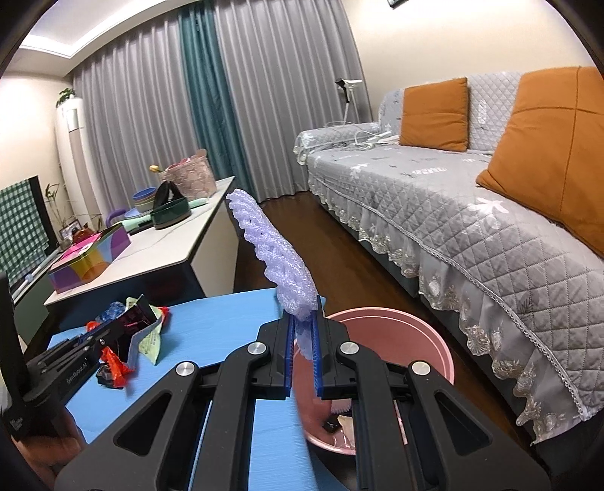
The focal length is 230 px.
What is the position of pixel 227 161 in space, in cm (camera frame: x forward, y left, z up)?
(196.4, 68.8, 80.6)

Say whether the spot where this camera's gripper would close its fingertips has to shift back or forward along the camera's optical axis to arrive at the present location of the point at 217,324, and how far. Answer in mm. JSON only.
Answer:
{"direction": "forward", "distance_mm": 229}

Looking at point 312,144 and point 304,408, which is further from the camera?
point 312,144

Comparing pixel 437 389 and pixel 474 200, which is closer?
pixel 437 389

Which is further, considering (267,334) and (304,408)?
(304,408)

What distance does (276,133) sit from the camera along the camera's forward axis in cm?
195.8

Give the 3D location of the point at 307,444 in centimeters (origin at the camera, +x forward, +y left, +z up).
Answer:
(17.5, -0.6, -20.1)

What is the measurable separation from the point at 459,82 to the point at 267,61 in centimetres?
171.7

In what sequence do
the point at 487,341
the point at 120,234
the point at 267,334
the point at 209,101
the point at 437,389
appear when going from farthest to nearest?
the point at 209,101, the point at 120,234, the point at 487,341, the point at 267,334, the point at 437,389

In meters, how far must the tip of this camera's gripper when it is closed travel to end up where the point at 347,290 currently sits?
0.753

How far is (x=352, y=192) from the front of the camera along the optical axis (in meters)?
0.892

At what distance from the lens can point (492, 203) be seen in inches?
12.27

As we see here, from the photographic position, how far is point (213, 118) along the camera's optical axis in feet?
5.790

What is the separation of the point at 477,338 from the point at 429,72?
59.85 inches

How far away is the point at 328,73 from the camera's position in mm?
1777

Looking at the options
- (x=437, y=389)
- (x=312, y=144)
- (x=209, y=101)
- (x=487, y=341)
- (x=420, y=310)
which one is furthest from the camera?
(x=209, y=101)

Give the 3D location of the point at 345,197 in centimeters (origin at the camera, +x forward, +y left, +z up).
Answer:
(98.2, -19.1, 22.0)

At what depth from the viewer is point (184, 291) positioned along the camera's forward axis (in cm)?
41.1

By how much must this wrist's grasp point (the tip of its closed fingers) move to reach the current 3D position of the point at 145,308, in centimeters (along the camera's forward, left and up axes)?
(7.7, 17.2, -3.0)

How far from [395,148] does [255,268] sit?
0.979 metres

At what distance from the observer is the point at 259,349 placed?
77 mm

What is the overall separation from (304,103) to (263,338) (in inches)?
89.92

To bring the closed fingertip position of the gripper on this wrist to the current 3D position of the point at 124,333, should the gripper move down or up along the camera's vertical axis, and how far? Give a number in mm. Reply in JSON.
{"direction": "down", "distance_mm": 49}

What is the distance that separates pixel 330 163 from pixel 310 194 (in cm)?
105.0

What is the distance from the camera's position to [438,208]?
0.428 meters

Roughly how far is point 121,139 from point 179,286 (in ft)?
7.458

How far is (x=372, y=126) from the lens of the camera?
158.5 centimetres
